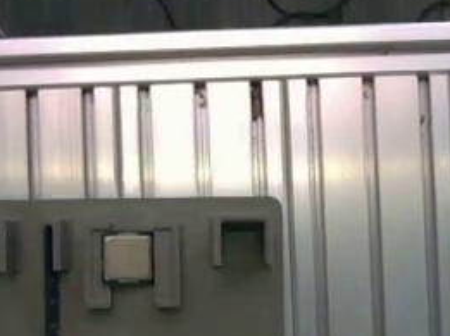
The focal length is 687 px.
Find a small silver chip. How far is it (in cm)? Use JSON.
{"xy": [126, 257], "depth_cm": 46.7}
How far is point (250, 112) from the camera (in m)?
0.492
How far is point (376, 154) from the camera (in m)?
0.491
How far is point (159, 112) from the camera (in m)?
0.488
